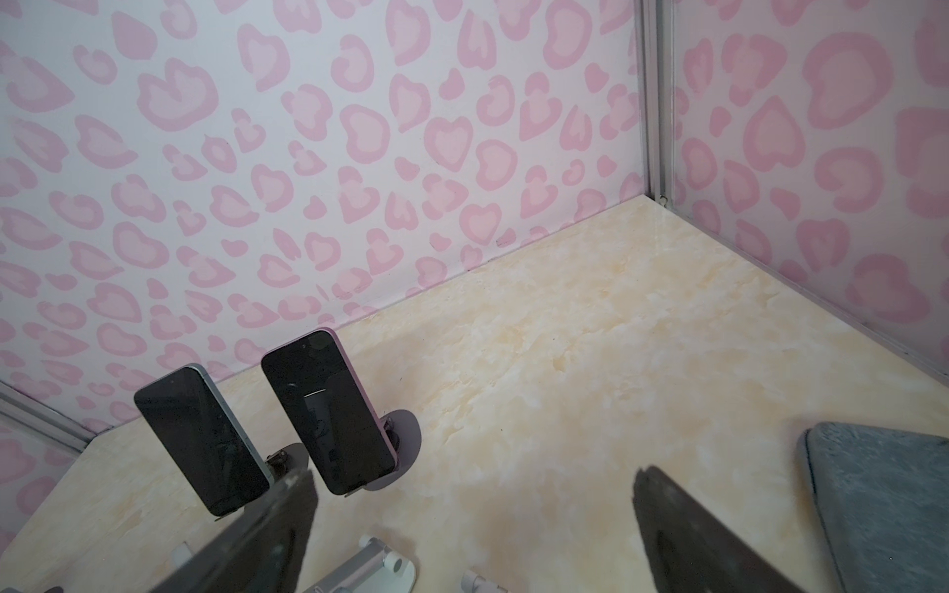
- the phone at x=186, y=412 forward separation from fingertips along the approach axis: 18.3 cm
- sideways alignment to the phone at x=186, y=412: left by 27.7 cm
